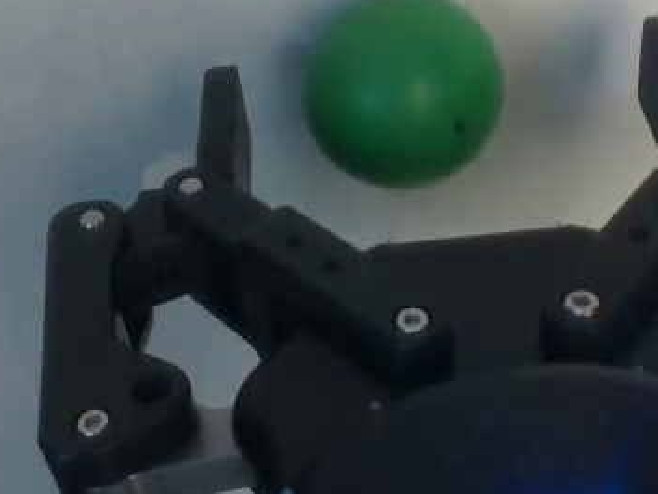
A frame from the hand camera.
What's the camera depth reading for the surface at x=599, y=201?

Around 29.9 cm.

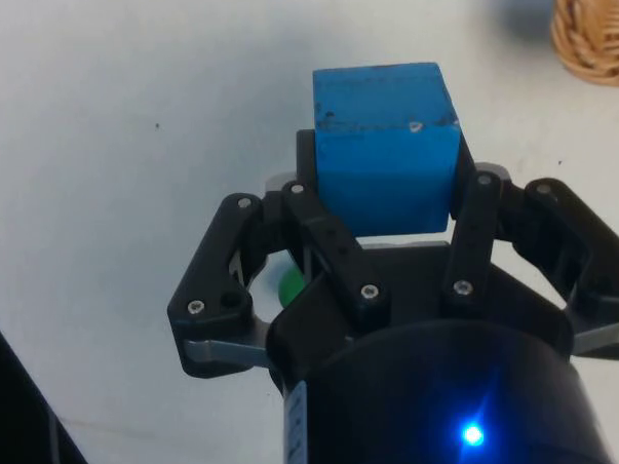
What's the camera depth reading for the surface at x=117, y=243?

Around 45.1 cm.

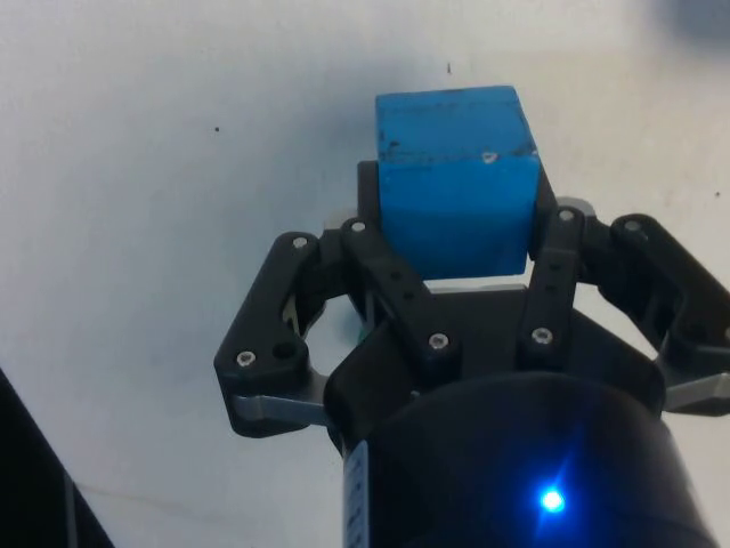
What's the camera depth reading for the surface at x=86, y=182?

Around 36.1 cm.

